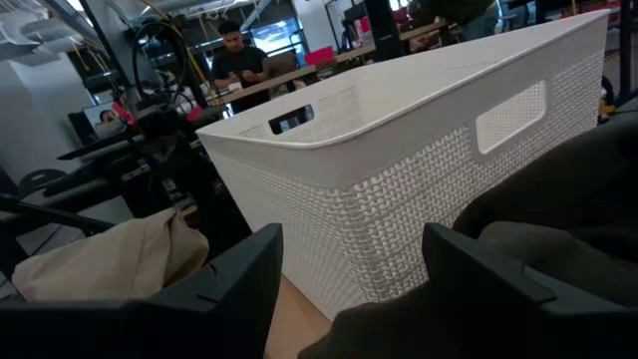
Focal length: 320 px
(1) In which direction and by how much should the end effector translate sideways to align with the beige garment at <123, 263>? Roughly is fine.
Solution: 27 centimeters to the left.
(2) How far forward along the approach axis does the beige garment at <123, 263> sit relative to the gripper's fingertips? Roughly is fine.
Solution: ~25 centimeters.
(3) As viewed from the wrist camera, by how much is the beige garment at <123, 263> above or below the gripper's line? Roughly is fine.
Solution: 19 centimeters down.
